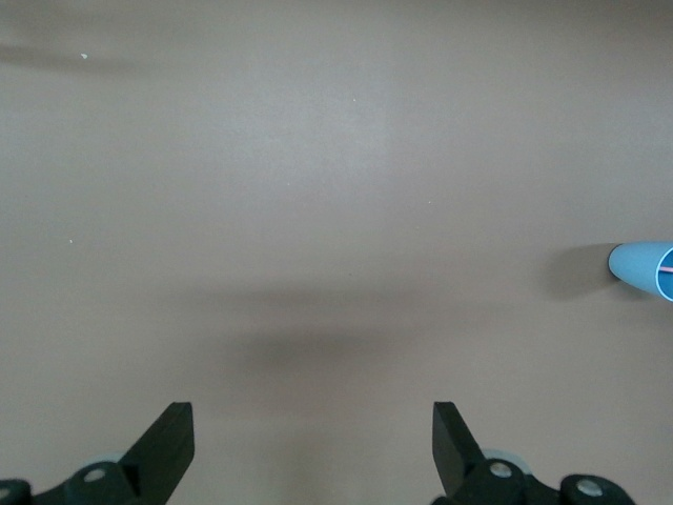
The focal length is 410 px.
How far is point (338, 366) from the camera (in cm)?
61.9
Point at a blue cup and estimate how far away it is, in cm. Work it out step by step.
Location: (644, 263)
Endpoints: (640, 242), (640, 288)
Apparent size = 288 - 242 = 46 px
True size ≈ 6.5 cm
Distance = focal length · true size / apparent size = 410 · 6.5 / 46 = 57.9 cm
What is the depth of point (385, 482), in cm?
66.3
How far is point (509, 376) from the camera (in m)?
0.640
